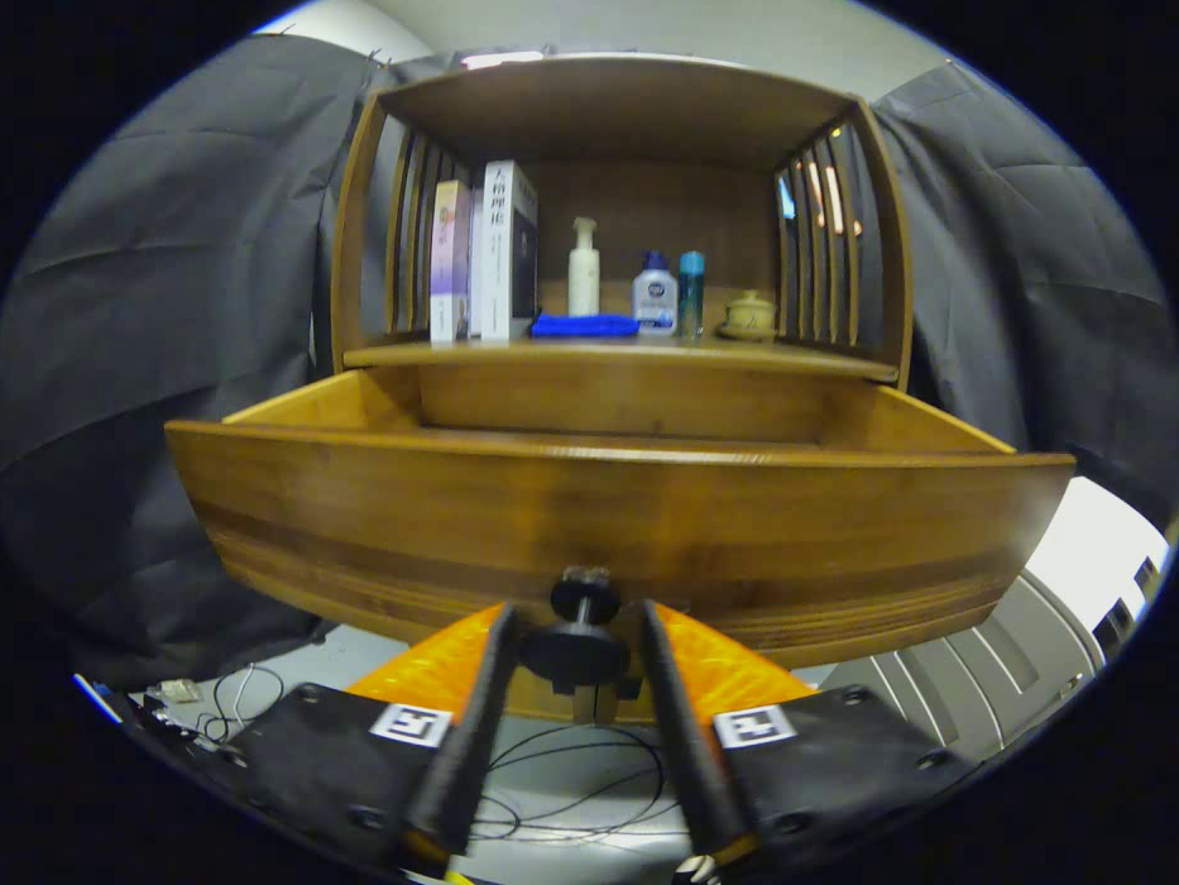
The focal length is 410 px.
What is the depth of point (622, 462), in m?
0.132
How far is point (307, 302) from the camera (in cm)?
71.7
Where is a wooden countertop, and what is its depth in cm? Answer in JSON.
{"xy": [809, 362], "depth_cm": 32.2}
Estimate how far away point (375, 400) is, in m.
0.373
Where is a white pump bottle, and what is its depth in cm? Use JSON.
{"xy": [583, 268], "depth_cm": 52.7}
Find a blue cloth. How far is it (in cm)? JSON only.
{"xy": [583, 325], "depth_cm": 50.1}
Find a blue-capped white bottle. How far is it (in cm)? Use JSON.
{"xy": [656, 299], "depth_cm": 52.8}
